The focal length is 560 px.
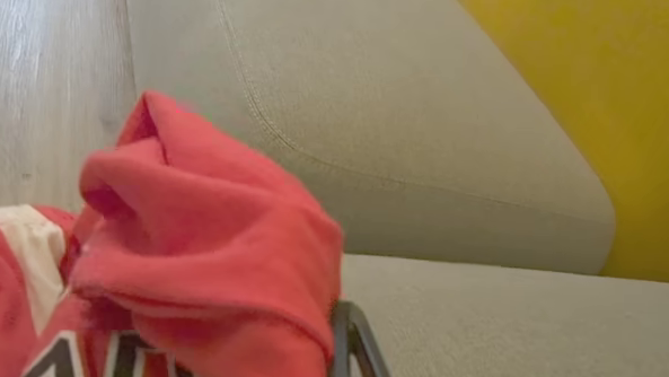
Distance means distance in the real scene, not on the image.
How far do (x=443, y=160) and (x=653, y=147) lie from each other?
1.177 ft

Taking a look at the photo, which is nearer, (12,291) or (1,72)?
(12,291)

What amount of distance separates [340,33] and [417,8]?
247 millimetres

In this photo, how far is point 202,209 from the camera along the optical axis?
122 millimetres

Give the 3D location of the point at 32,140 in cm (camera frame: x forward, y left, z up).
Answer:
(81.8, 44.8, 7.0)

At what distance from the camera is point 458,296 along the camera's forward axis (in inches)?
16.01

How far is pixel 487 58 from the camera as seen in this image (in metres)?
0.862

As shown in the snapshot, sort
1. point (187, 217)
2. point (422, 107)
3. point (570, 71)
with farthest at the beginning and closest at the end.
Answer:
point (570, 71) → point (422, 107) → point (187, 217)

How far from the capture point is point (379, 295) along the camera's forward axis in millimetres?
371

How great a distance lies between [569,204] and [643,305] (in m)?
0.176

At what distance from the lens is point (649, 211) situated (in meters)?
0.739

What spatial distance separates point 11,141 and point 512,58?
2.663 ft

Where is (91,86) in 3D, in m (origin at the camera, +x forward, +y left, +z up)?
(0.976, 0.424, 0.177)

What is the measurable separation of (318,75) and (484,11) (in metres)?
0.617

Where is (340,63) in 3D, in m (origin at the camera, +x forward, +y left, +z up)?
(0.614, -0.005, 0.133)

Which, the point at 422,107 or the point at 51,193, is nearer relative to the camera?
the point at 422,107

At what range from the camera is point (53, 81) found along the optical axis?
0.938m

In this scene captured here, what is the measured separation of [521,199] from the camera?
63.0 centimetres

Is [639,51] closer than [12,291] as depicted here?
No

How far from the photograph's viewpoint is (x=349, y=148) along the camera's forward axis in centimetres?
52.0

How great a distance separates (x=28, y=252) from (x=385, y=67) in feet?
1.749

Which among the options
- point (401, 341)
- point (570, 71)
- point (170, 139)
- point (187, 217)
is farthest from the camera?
point (570, 71)

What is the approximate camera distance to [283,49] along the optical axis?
0.591 meters
